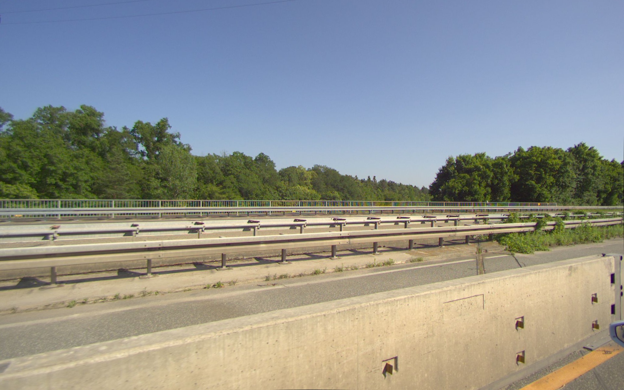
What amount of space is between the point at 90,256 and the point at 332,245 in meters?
4.84

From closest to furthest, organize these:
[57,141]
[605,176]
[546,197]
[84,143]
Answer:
[57,141] → [546,197] → [84,143] → [605,176]

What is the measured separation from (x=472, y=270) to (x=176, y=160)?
55429mm

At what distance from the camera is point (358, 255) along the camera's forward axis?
7831 millimetres

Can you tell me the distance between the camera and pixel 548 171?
159 feet

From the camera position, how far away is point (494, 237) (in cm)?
1128

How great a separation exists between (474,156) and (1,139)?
59.1m

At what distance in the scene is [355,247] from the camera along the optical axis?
29.0 feet

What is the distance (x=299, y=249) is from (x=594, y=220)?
15.4 metres

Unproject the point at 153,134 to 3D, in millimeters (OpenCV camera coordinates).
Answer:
(-31978, -11977, 63743)

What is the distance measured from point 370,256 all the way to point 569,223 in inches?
453

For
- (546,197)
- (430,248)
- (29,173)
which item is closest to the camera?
(430,248)

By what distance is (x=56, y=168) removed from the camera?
38.8 m

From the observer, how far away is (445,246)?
9.53 metres

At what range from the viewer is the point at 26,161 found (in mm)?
38447

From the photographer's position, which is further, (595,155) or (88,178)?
(595,155)

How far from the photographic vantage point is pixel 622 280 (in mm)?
4073

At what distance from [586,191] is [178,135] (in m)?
79.5

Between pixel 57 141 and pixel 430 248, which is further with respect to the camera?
pixel 57 141

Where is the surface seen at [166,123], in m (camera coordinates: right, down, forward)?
(-30.42, -14.54, 65.82)

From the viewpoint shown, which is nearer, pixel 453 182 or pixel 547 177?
pixel 453 182

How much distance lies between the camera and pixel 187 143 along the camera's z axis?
72.7 meters

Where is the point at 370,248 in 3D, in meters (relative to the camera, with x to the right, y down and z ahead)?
(1.54, 1.34, 8.75)
